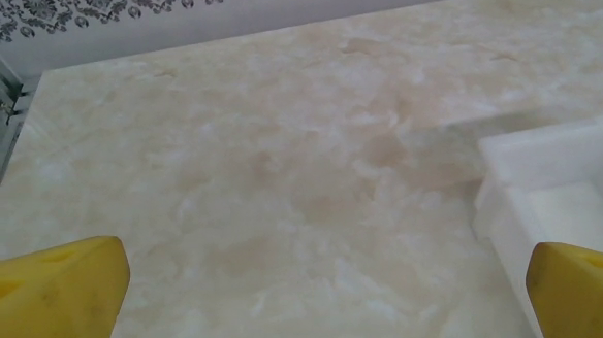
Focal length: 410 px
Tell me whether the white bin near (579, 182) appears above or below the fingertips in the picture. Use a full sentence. The white bin near (579, 182) appears above the fingertips in the picture.
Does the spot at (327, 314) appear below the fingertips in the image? Yes.
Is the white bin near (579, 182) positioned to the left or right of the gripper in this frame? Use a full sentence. To grasp the white bin near (579, 182), the jaws have to slide right.
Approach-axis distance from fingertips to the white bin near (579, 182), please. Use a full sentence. Along the tool axis, the white bin near (579, 182) sits beyond the tool tip by 20.1 cm.
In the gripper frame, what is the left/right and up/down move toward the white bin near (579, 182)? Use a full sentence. The alignment correction needed for the white bin near (579, 182) in the tool frame is 20.6 cm right and 12.2 cm down.
